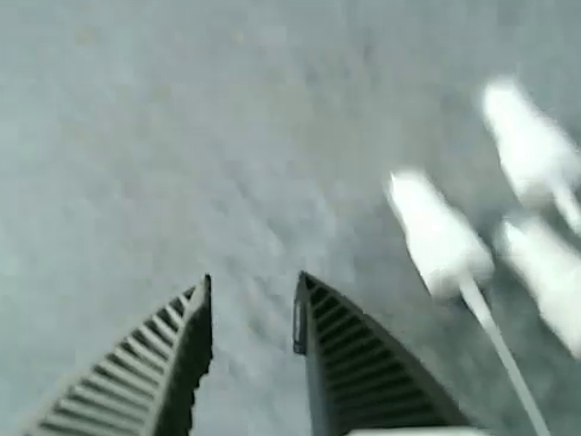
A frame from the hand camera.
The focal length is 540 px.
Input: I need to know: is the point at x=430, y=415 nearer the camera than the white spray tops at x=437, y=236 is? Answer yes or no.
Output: yes
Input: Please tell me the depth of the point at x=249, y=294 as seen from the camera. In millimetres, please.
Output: It's roughly 194 millimetres from the lens.
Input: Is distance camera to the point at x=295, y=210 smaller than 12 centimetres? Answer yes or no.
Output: no
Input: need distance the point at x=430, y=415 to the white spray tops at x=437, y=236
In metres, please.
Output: 0.102 metres or so.
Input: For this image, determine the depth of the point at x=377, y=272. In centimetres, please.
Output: 18.5 centimetres.
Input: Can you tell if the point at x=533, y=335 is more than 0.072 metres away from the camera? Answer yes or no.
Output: yes
